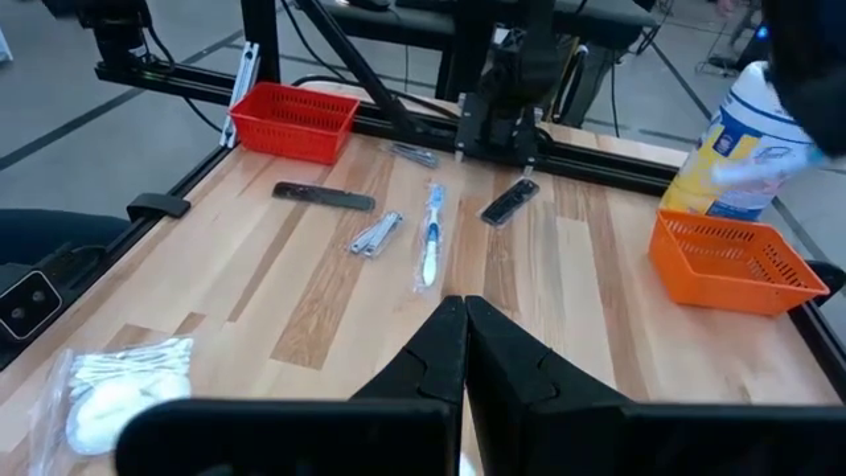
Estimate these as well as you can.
What is the current distance between the fingertips and the toothbrush @ (436, 198)?
~450 millimeters
